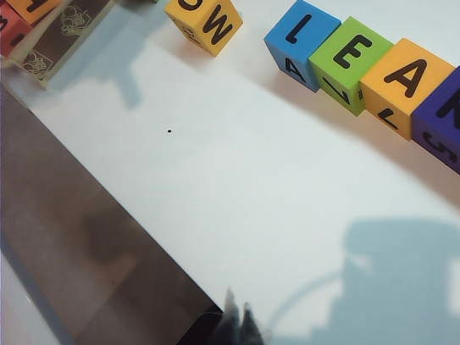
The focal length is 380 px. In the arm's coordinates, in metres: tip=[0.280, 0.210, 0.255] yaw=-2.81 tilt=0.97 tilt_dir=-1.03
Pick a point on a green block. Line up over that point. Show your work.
Green block: pixel (354, 47)
Where the gripper would land: (354, 326)
Gap right in the picture ~ 0.020 m
Gap up in the picture ~ 0.211 m
Picture right, in the arm's axes = (cos(yaw), sin(yaw)) = (cos(-2.81), sin(-2.81)) = (-0.946, -0.326)
Picture up, in the arm's axes = (-sin(yaw), cos(yaw)) = (0.326, -0.946)
Move = gap right * picture right + gap up * picture up = 0.020 * (-0.946, -0.326) + 0.211 * (0.326, -0.946) = (0.050, -0.206) m
Target = tip + move = (0.280, 0.210) + (0.050, -0.206) = (0.330, 0.004) m
Length of the move = sqrt(0.050**2 + (-0.206)**2) = 0.212 m
Lined up to begin with (within 0.02 m)? 0.212 >= 0.02, so no
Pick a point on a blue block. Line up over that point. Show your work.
Blue block: pixel (303, 28)
Where the gripper would land: (354, 326)
Gap right in the picture ~ -0.022 m
Gap up in the picture ~ 0.240 m
Picture right, in the arm's axes = (cos(yaw), sin(yaw)) = (cos(-2.81), sin(-2.81)) = (-0.946, -0.326)
Picture up, in the arm's axes = (-sin(yaw), cos(yaw)) = (0.326, -0.946)
Move = gap right * picture right + gap up * picture up = -0.022 * (-0.946, -0.326) + 0.240 * (0.326, -0.946) = (0.099, -0.220) m
Target = tip + move = (0.280, 0.210) + (0.099, -0.220) = (0.379, -0.010) m
Length of the move = sqrt(0.099**2 + (-0.220)**2) = 0.241 m
Lined up to begin with (within 0.02 m)? 0.241 >= 0.02, so no
